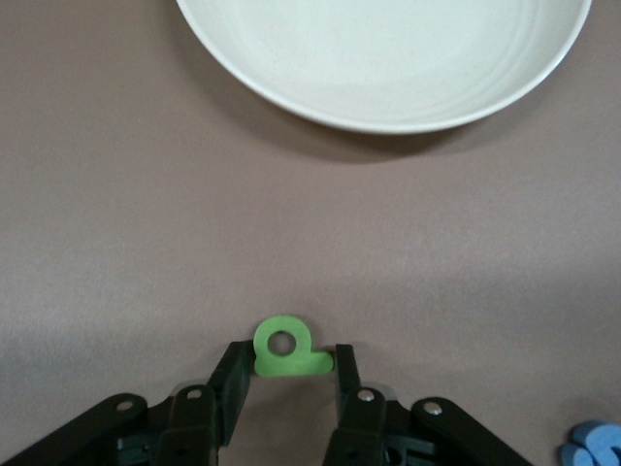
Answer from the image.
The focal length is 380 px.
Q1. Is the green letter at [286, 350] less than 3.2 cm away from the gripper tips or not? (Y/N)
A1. Y

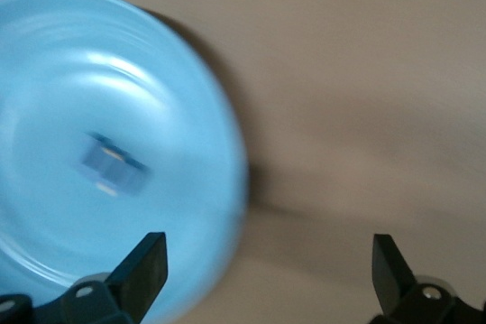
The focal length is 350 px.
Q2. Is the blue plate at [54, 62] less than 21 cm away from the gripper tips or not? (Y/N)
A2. Y

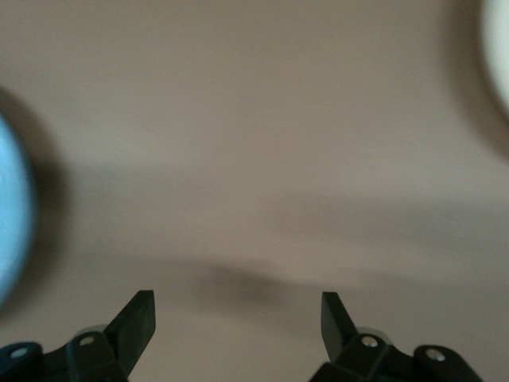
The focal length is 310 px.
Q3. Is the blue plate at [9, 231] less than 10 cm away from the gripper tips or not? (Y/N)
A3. N

